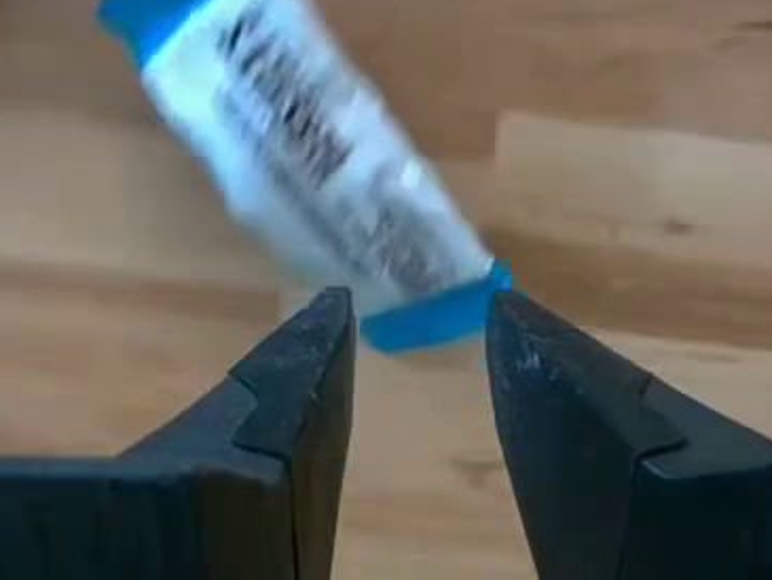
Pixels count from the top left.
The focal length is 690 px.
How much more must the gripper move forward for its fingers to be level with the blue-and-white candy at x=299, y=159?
1.9 centimetres.

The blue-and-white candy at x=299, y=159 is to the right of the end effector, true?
No.

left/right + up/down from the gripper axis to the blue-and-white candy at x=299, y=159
2.2 centimetres left, 2.2 centimetres up.

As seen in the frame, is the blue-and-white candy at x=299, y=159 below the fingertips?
No.

